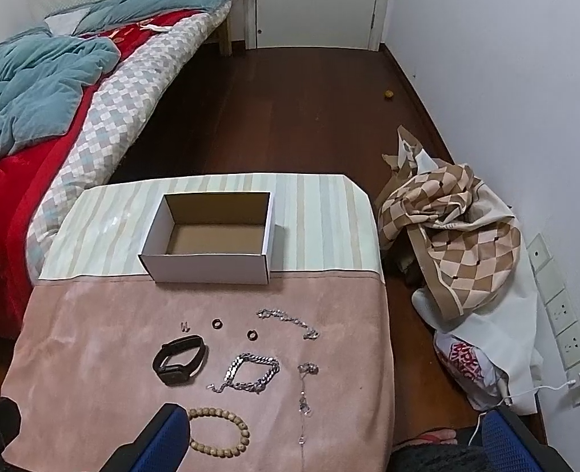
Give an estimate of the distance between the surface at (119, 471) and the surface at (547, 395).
About 37.7 in, straight-line.
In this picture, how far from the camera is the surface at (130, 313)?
Estimated at 18.9 in.
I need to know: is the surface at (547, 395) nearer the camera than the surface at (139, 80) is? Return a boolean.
True
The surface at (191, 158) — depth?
Looks like 56.5 in.
